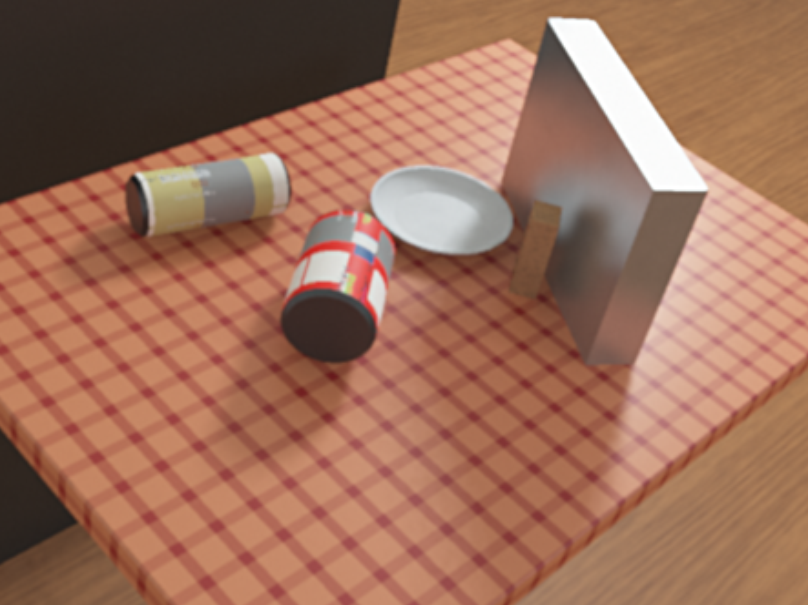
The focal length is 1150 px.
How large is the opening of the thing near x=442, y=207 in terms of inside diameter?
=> 0.125 m
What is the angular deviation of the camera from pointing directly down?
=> 50 deg
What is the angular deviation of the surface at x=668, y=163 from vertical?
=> 90 deg
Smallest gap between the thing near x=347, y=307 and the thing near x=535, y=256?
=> 0.109 m
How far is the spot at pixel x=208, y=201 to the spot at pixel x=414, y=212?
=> 0.201 m
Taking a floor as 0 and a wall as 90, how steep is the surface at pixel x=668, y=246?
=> 90 deg
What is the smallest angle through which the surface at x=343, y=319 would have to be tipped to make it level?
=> 90 deg
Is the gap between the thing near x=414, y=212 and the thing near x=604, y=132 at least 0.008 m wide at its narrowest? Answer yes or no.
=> Yes
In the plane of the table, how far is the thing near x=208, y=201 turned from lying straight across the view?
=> 29 deg
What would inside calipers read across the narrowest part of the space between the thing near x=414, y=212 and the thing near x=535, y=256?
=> 0.022 m
